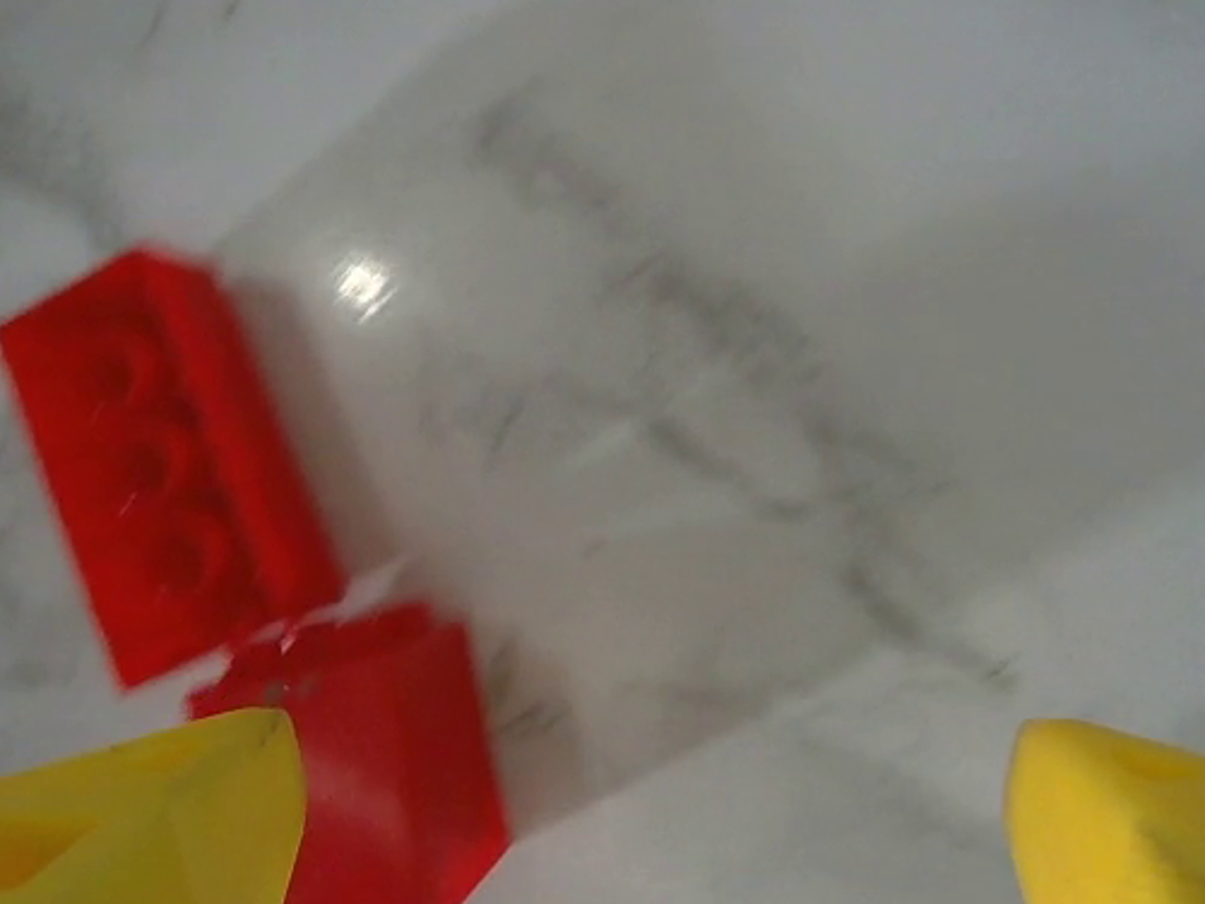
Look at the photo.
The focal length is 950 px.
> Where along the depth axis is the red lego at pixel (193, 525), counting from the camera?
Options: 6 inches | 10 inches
6 inches
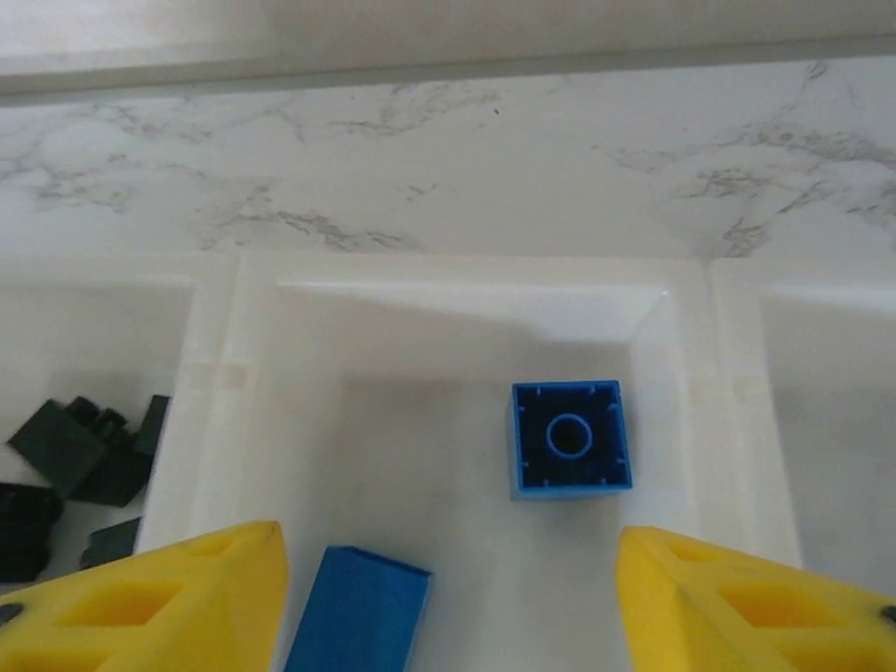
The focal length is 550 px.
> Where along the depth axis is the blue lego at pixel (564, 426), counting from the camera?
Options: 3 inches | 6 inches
6 inches
